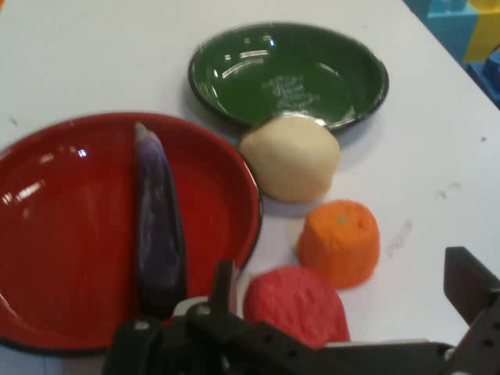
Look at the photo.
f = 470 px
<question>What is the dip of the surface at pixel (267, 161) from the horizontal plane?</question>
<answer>approximately 69°</answer>
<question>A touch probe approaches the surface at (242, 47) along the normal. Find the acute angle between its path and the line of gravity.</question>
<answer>approximately 44°</answer>
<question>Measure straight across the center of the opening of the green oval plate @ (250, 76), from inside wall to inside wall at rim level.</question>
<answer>approximately 206 millimeters</answer>
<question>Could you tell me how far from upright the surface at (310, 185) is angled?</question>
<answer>approximately 4°</answer>
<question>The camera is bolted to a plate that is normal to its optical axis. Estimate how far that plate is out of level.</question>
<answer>approximately 44°</answer>
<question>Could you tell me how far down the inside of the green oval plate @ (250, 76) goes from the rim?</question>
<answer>approximately 29 millimeters</answer>
